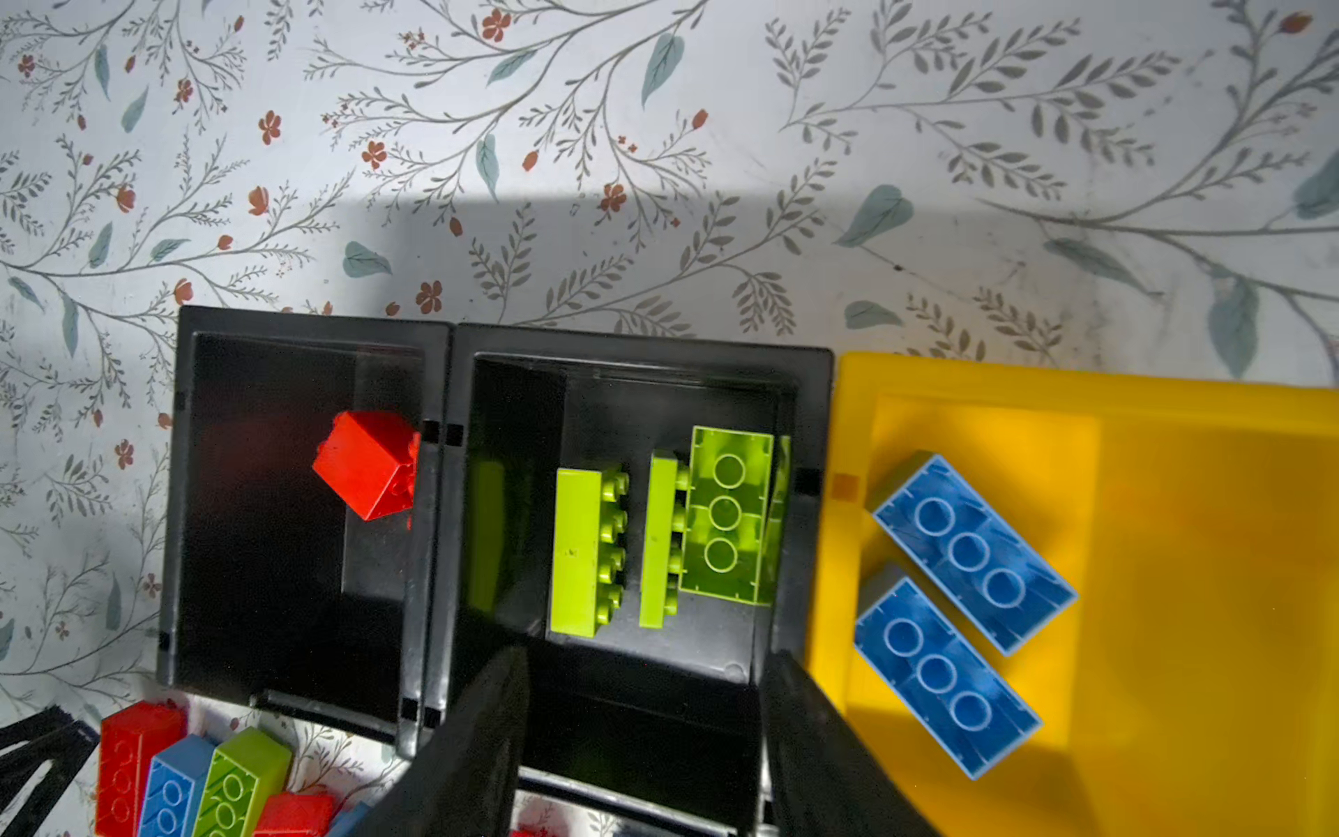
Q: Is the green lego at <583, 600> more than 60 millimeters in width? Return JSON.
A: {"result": false}
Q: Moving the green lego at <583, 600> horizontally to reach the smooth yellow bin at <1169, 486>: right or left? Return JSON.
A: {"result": "right"}
